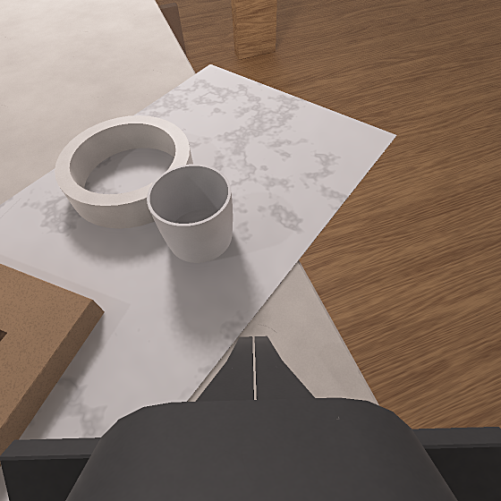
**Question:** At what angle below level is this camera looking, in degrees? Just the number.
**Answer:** 56

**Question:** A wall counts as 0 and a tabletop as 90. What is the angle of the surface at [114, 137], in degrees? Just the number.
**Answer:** 0

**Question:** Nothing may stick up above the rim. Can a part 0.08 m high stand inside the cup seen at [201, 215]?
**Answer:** No.

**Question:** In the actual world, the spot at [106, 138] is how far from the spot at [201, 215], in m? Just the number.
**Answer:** 0.11

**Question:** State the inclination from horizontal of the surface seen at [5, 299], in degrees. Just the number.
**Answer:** 0

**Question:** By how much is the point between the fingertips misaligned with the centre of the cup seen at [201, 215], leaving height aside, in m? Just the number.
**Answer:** 0.10

